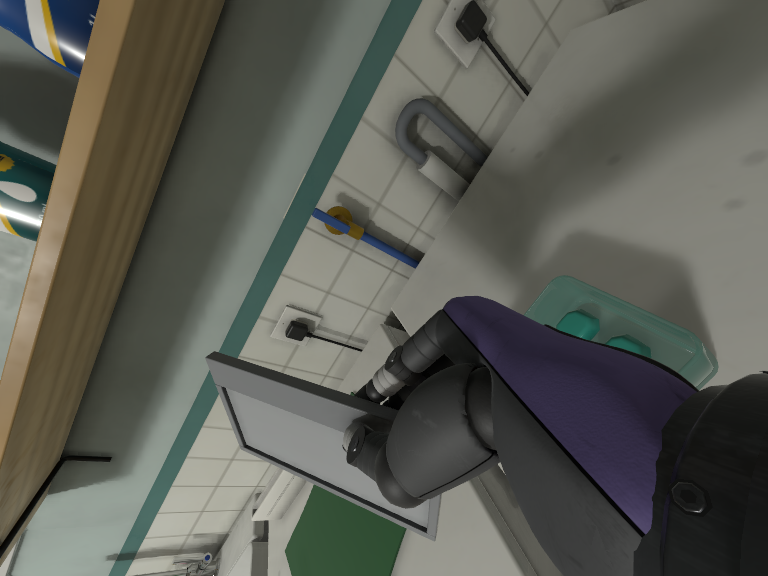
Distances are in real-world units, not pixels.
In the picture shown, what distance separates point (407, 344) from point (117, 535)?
1.101m

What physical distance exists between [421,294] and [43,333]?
499 millimetres

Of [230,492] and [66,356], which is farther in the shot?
[230,492]

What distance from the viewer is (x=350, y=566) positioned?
17.00 inches

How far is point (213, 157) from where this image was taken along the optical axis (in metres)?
0.438

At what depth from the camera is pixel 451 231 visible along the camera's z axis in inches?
21.22

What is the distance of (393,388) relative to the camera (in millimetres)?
149

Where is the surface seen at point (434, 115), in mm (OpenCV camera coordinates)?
(88, -302, 486)

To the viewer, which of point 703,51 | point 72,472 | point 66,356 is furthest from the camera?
point 72,472

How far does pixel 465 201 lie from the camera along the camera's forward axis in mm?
538

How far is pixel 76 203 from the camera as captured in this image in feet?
0.806

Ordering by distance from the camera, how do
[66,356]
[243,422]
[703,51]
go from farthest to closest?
1. [66,356]
2. [703,51]
3. [243,422]

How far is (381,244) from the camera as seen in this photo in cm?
56.3

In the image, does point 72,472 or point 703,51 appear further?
point 72,472

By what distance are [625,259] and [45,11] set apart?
586mm

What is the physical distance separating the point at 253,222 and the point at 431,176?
0.341 meters

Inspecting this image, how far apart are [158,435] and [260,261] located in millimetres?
483

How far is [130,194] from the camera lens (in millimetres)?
345

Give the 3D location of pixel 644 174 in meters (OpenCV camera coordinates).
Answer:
(0.285, -0.124, 0.303)

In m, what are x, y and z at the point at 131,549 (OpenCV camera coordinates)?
(-0.690, 0.715, 0.758)

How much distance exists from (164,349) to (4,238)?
0.268 metres

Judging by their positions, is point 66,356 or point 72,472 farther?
point 72,472

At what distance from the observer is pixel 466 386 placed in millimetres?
80
